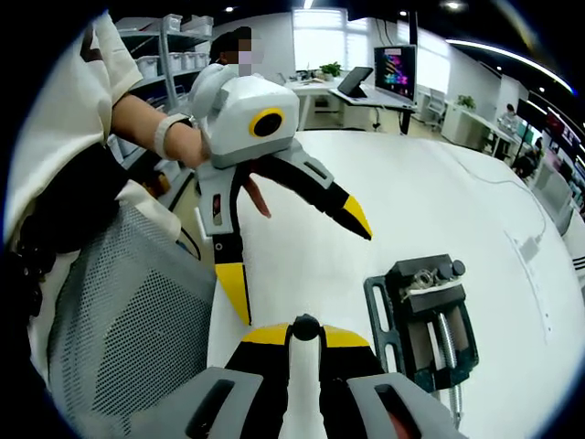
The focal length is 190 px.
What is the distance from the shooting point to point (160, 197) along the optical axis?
1.40 meters

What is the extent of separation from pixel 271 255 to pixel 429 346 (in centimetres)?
21.9

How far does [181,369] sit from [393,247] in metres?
0.32

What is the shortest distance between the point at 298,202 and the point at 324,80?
2877mm

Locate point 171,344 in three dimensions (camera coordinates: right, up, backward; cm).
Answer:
(-14.9, -13.0, -15.8)

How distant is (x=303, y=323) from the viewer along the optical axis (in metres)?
0.12

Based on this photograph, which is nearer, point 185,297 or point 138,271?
point 138,271

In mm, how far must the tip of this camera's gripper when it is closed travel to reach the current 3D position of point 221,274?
67

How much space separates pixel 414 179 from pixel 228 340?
445 millimetres

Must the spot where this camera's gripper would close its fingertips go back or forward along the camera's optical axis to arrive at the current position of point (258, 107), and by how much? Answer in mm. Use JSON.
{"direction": "back", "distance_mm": 19}

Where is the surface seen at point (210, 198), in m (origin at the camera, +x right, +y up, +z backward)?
(-0.069, 0.025, -0.135)

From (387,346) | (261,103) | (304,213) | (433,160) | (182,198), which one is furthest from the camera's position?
(182,198)

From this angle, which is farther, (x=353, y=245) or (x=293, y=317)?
(x=353, y=245)

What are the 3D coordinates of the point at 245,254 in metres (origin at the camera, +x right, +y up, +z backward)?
(-0.076, -0.032, -0.257)

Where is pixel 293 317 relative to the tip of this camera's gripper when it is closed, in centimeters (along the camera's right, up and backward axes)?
(-1.2, -3.2, -7.1)

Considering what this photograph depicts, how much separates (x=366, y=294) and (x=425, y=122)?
468.8 cm

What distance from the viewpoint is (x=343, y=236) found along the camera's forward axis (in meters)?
0.27

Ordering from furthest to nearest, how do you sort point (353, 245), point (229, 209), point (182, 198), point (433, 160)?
point (182, 198), point (433, 160), point (353, 245), point (229, 209)

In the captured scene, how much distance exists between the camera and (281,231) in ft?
0.92

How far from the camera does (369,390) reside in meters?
0.04

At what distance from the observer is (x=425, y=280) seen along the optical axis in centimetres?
16.6

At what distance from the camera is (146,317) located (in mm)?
144

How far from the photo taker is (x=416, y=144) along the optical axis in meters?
0.51

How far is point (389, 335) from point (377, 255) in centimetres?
10.8

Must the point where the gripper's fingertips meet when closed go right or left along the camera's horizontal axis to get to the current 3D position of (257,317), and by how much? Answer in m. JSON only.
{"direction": "left", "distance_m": 0.052}

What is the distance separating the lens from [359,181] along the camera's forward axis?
0.36 m

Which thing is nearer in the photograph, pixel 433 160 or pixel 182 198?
pixel 433 160
